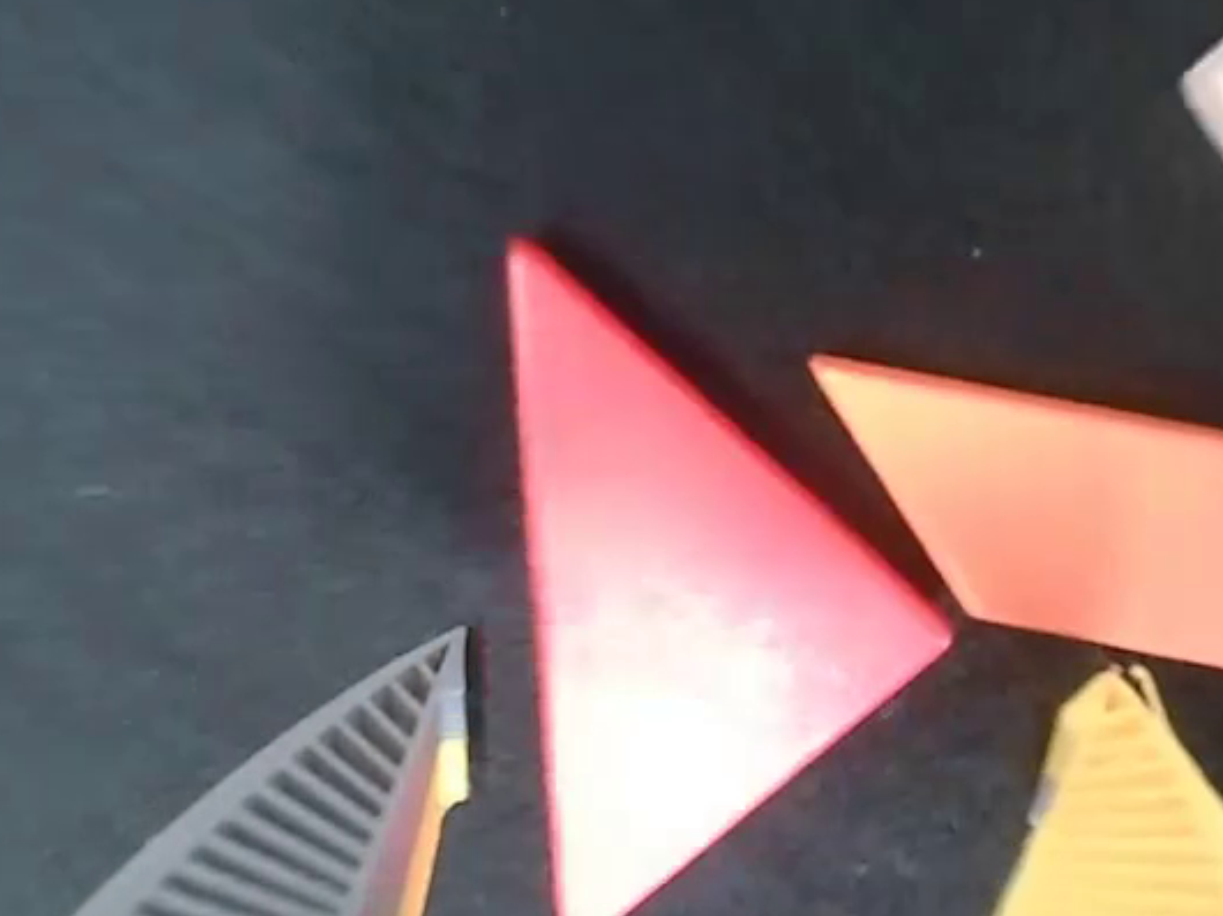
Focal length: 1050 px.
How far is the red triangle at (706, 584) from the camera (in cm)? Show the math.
Real size: about 4.3 cm
Edge pixels: (535, 598), (893, 570)
Apparent size = sqrt((893 - 535)^2 + (598 - 570)^2) = 359 px
Distance = focal length * real size / apparent size = 1050 * 4.3 / 359 = 12.6 cm
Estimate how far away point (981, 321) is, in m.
0.114
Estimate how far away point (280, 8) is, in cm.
10.9
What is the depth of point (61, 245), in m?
0.121
